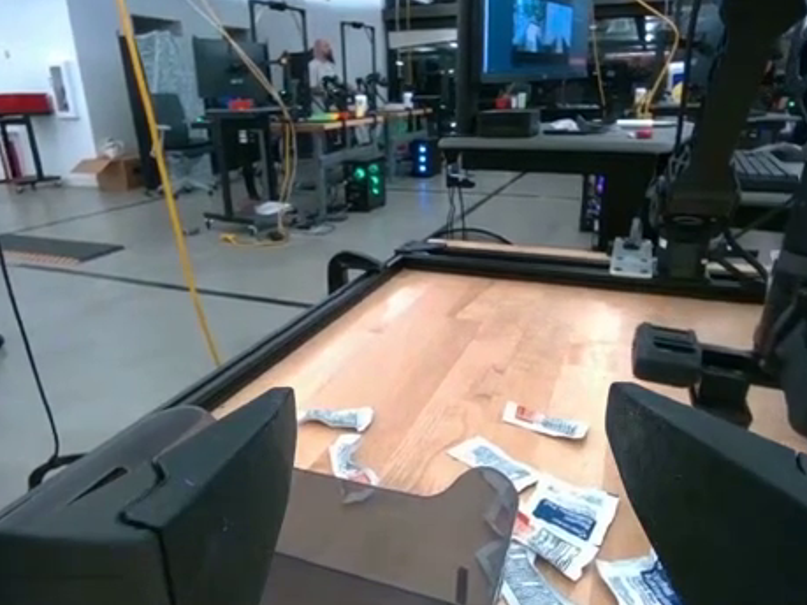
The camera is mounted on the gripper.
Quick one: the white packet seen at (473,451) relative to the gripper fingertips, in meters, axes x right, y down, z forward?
[0.045, 0.084, 0.292]
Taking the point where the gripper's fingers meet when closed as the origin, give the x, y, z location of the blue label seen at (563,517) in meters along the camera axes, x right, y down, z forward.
[0.089, 0.106, 0.224]
